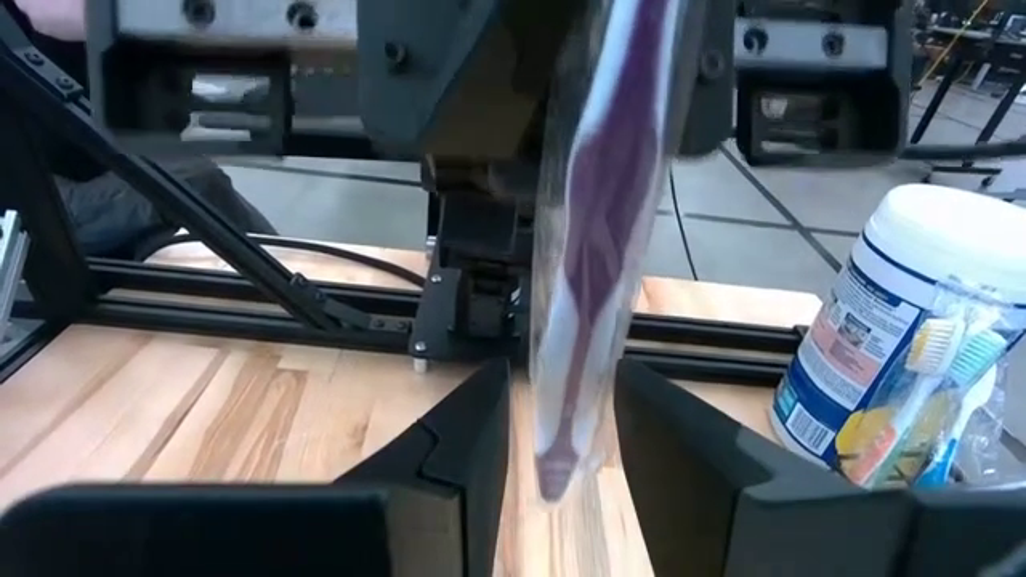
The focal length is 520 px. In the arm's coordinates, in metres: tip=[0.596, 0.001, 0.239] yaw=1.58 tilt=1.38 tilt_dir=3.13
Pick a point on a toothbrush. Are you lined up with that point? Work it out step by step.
Toothbrush: pixel (978, 358)
Where the gripper would land if lowered straight down: below the image
Gap right in the image ~ 0.241 m
Gap up in the image ~ 0.129 m
Image right, in the arm's axes = (cos(yaw), sin(yaw)) = (cos(1.58), sin(1.58)) = (-0.009, 1.000)
Image up, in the arm's axes = (-sin(yaw), cos(yaw)) = (-1.000, -0.009)
Move = gap right * image right + gap up * image up = 0.241 * (-0.009, 1.000) + 0.129 * (-1.000, -0.009) = (-0.131, 0.240) m
Target = tip + move = (0.596, 0.001) + (-0.131, 0.240) = (0.465, 0.241) m
Length of the move = sqrt((-0.131)**2 + 0.240**2) = 0.273 m
Lined up (within 0.02 m)? 0.273 >= 0.02, so no
